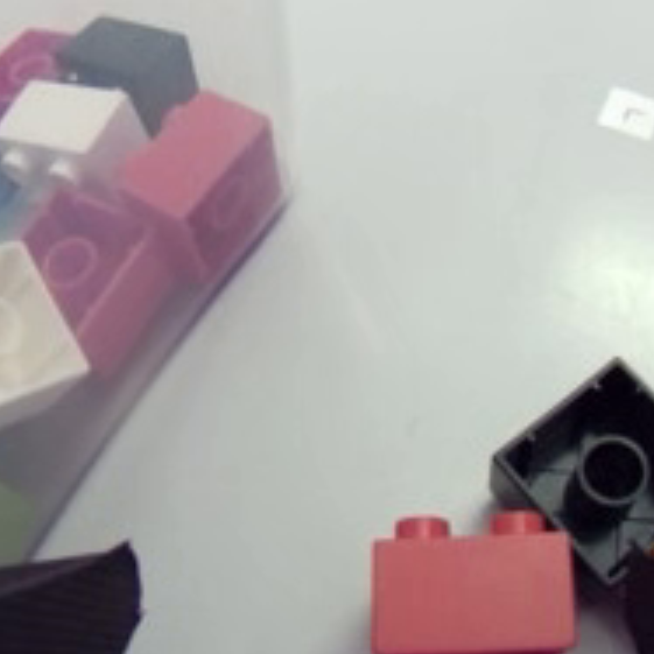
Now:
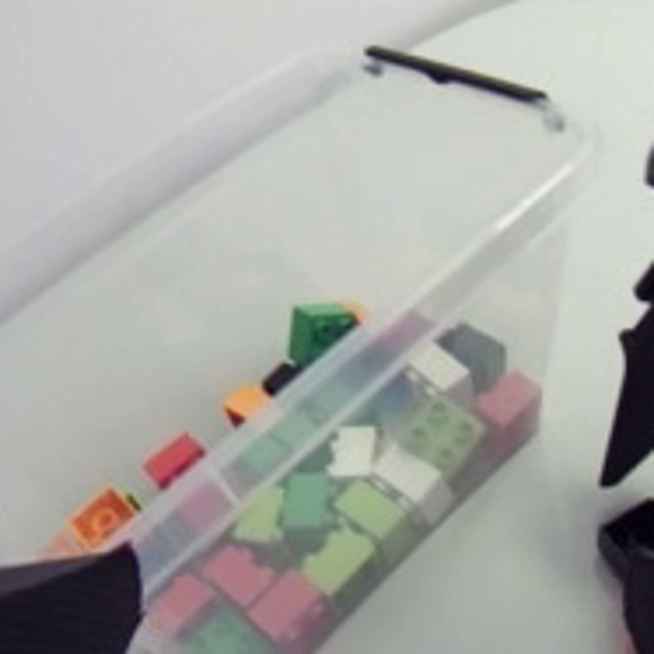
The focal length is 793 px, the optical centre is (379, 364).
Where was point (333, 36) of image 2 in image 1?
out of view
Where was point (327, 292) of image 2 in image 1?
out of view
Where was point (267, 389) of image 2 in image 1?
out of view
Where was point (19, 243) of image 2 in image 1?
out of view
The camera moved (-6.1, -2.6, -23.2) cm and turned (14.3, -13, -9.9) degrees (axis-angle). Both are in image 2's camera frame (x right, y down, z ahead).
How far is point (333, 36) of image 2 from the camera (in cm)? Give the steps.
In image 1: out of view, so can't triangulate
Depth ≈ 72.1 cm
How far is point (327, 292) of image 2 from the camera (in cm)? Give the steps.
In image 1: out of view, so can't triangulate
Depth ≈ 46.9 cm
